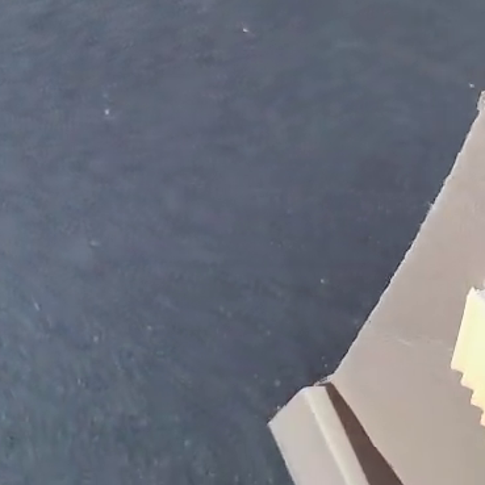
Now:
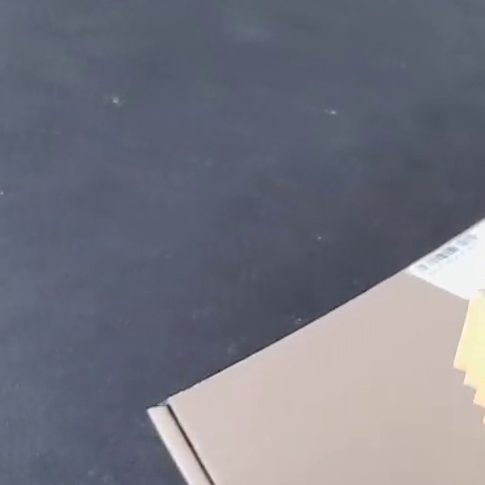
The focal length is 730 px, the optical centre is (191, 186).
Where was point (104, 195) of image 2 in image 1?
[225, 130]
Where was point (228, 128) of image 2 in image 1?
[363, 80]
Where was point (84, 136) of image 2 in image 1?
[206, 61]
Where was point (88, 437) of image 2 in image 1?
[185, 403]
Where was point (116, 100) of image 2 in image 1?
[243, 28]
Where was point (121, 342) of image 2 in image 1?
[233, 299]
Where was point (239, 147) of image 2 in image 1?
[375, 103]
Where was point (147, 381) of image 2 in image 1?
[258, 348]
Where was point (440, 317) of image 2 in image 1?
out of view
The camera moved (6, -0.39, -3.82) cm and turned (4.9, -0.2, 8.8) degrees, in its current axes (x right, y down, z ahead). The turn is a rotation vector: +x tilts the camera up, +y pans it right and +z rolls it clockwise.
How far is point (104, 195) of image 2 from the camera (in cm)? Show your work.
Same point in image 1: (225, 130)
Lens distortion: small
With the camera's turn undone = (225, 130) rotated by (-4.9, 0.2, -8.8) degrees = (223, 188)
Parallax in x = 223 - 104 = 119 px
Pixels from centre = 223 - 191 = 32 px
Depth = (focal length * move right - pixels from centre * move ahead) / parallax = (730 * 6 - 32 * (-3.82)) / 119 = (4380 - (-122.24)) / 119 = 4502.24 / 119 = 37.8 cm
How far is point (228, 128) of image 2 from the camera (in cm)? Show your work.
Same point in image 1: (363, 80)
Lens distortion: too large to triangulate
Estimated depth: about 38.9 cm
